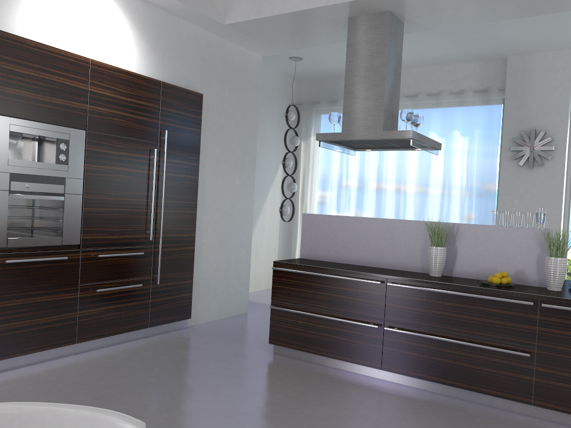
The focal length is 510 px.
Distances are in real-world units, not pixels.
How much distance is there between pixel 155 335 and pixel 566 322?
361 cm

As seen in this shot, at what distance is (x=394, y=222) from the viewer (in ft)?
15.0

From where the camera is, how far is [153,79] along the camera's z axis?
486 cm

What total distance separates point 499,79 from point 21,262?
6191 mm

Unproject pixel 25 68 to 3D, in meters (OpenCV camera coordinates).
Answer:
(-1.94, -1.09, 3.81)

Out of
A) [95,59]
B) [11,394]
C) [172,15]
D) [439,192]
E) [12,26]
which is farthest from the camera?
[439,192]

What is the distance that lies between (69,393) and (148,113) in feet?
8.40

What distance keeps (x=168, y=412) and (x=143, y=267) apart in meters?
1.87

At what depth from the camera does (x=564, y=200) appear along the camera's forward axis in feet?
21.6

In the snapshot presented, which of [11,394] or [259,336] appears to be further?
[259,336]

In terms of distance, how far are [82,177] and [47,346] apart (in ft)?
4.57

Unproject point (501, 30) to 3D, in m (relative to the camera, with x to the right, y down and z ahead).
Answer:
(2.46, -2.09, 5.90)

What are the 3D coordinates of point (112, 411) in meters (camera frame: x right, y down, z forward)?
(-0.46, 0.52, 1.35)

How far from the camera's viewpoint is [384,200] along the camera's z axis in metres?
7.78

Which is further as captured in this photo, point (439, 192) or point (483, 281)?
point (439, 192)

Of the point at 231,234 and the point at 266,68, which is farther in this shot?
the point at 266,68

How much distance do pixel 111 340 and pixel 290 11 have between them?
11.5ft

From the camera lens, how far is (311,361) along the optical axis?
453cm

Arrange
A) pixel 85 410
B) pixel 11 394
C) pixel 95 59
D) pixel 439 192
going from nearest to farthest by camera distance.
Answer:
pixel 85 410
pixel 11 394
pixel 95 59
pixel 439 192

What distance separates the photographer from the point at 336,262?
4868 millimetres

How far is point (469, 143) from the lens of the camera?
707 cm

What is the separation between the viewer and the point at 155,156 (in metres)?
4.87

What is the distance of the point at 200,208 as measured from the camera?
5.60m
